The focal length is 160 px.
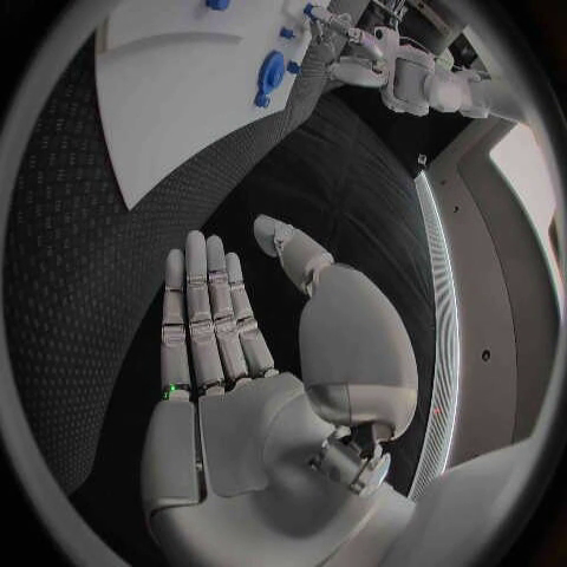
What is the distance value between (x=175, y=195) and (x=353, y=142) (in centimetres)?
203.7

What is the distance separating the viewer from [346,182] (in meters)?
1.183

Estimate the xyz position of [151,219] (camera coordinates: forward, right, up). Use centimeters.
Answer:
(14.3, -14.5, 5.9)

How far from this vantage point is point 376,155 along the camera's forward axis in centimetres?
148.5

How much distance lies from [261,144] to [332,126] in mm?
1759

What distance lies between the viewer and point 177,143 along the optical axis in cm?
12.1

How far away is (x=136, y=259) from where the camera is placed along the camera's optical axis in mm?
144

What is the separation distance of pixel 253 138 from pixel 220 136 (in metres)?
0.131

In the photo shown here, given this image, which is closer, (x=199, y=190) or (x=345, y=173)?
(x=199, y=190)

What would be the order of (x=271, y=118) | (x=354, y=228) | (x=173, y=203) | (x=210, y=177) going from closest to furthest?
1. (x=173, y=203)
2. (x=210, y=177)
3. (x=271, y=118)
4. (x=354, y=228)

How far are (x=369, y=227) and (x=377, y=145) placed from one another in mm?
1339

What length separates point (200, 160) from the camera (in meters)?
0.174

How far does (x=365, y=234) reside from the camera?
41.14 inches

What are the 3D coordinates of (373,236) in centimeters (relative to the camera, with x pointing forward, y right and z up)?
(105.7, 71.7, 28.1)

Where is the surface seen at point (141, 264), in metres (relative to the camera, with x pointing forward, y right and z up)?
(0.156, -0.172, 0.019)

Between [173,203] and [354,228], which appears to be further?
[354,228]

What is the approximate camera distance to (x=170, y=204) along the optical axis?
16.5 cm

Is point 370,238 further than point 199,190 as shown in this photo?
Yes

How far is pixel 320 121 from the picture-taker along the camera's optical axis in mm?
1454

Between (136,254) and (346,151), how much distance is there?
5.997ft

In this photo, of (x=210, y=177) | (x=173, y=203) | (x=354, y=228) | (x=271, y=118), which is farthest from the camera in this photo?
(x=354, y=228)

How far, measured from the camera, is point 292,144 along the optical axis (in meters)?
1.200

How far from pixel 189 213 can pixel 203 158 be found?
73 millimetres
